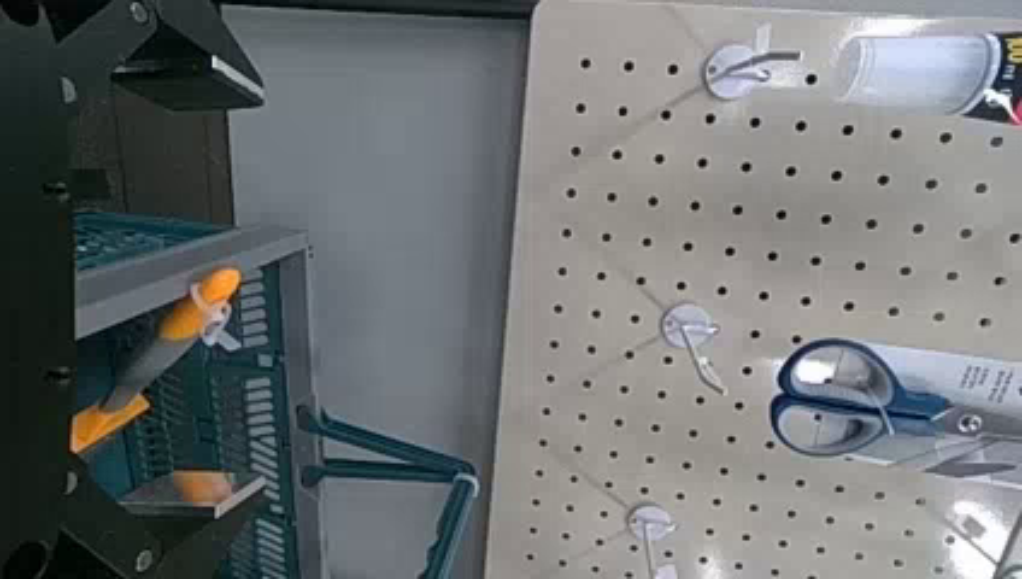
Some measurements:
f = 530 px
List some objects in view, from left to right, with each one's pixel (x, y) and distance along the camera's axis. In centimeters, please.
1. orange-handled tool: [203, 312]; 22.1 cm
2. white adhesive hook: [215, 317]; 22.7 cm
3. white adhesive hook: [652, 524]; 43.2 cm
4. beige pegboard: [673, 247]; 37.3 cm
5. white adhesive hook: [688, 326]; 38.4 cm
6. white adhesive hook: [733, 71]; 33.5 cm
7. blue-handled scissors: [840, 396]; 29.4 cm

